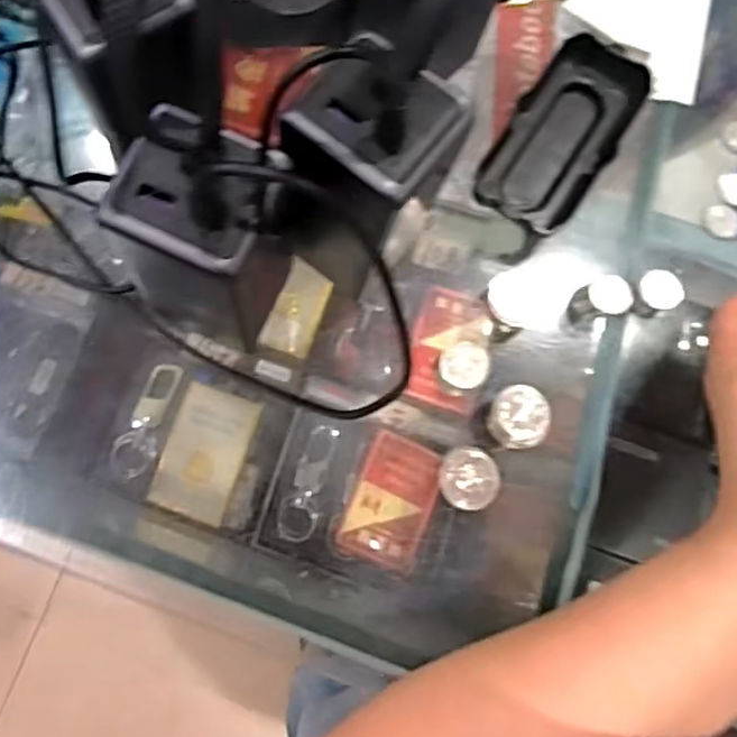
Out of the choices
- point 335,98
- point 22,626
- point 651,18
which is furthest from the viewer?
point 22,626

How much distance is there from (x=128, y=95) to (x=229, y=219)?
0.259ft

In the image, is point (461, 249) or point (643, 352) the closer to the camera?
point (643, 352)

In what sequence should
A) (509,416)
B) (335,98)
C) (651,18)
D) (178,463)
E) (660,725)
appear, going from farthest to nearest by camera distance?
(178,463) > (651,18) > (509,416) > (660,725) > (335,98)

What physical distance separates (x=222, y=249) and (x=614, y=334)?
0.738ft

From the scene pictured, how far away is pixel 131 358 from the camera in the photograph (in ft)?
1.749

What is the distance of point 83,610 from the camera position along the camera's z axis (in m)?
1.234

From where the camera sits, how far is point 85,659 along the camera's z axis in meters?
1.225

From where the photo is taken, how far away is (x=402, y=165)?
0.778 feet

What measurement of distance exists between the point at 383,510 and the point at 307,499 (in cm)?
5.8

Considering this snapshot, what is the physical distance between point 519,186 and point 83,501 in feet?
1.206

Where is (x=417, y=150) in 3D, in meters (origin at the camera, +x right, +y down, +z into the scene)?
(0.016, -0.073, 0.240)

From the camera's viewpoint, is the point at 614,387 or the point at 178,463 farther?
the point at 178,463

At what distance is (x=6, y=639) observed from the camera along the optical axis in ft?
3.995

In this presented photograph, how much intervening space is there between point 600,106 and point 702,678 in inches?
10.49

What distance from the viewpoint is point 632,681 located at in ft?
0.927

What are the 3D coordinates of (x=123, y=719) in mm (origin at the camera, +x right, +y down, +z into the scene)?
(-389, 544, 1213)

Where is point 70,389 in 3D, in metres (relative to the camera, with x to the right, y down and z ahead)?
(-0.214, 0.014, 0.514)

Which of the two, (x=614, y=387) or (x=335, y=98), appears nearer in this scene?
(x=335, y=98)

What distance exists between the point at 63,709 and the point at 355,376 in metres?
0.972

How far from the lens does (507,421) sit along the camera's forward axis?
0.341 meters

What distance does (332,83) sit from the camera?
0.775ft

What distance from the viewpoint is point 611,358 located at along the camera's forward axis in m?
0.377
